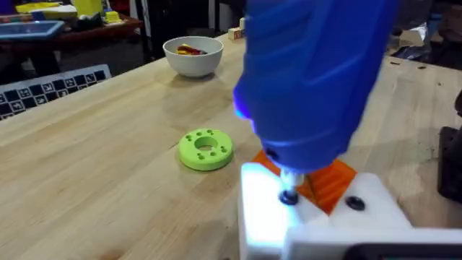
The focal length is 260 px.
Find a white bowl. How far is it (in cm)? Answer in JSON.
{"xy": [191, 65], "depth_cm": 62.1}
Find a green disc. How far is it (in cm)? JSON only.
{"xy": [206, 144], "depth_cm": 44.7}
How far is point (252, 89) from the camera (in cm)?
11.5
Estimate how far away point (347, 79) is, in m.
0.102
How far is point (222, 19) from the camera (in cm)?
299.0
